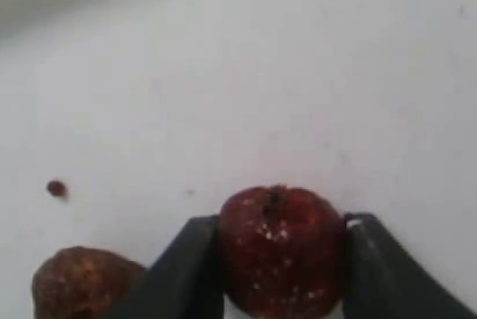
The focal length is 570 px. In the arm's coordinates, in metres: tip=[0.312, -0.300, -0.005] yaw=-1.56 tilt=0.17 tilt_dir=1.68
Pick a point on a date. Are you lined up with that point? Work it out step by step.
Date: pixel (278, 261)
Where the gripper would land: (283, 257)
Offset right in the picture ≈ 0.001 m
Offset up in the picture ≈ 0.009 m
Picture right, in the arm's axes = (cos(yaw), sin(yaw)) = (cos(-1.56), sin(-1.56)) = (0.011, -1.000)
Picture up, in the arm's axes = (-sin(yaw), cos(yaw)) = (1.000, 0.011)
Move = offset right * picture right + offset up * picture up = 0.001 * (0.011, -1.000) + 0.009 * (1.000, 0.011) = (0.009, -0.001) m
Target = tip + move = (0.312, -0.300) + (0.009, -0.001) = (0.321, -0.301) m
Length of the move = sqrt(0.009^2 + (-0.001)^2) = 0.009 m
Lined up (within 0.02 m)? 0.009 < 0.02, so yes
